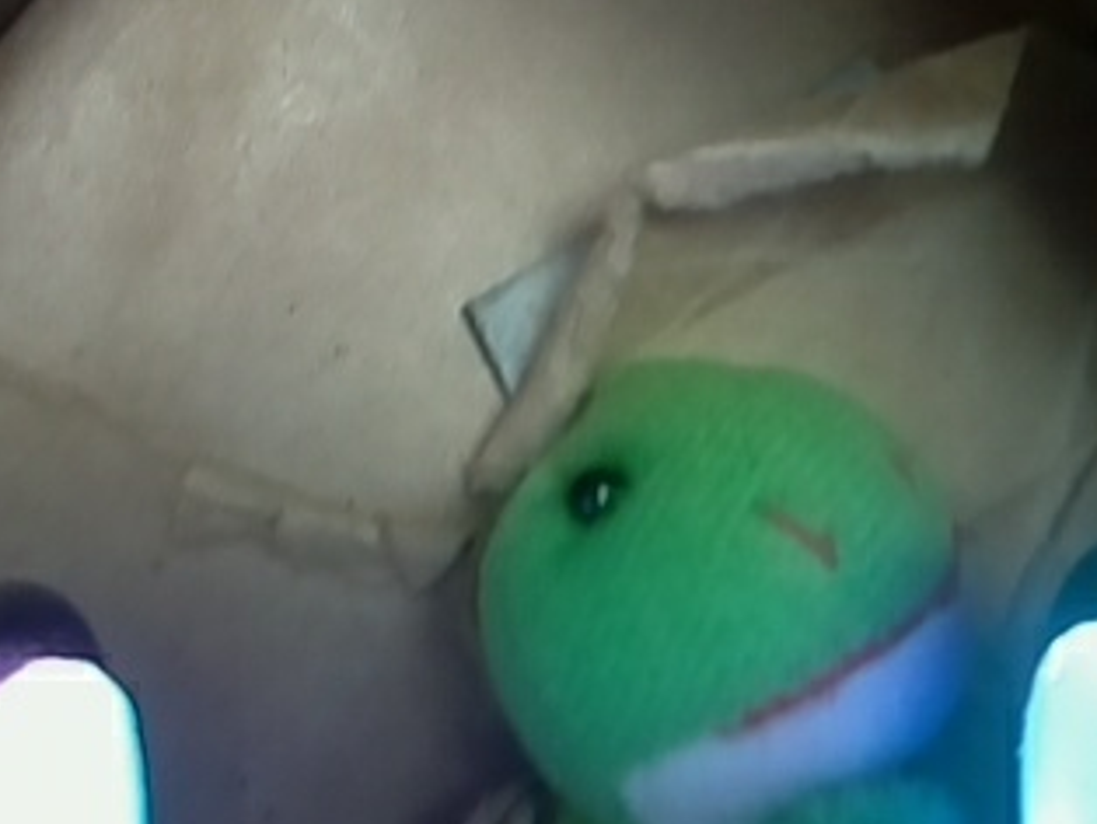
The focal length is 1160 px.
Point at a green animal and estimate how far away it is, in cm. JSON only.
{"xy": [714, 584], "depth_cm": 6.8}
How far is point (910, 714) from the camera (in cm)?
6.6
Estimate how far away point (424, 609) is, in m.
0.097
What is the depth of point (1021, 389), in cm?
10.5
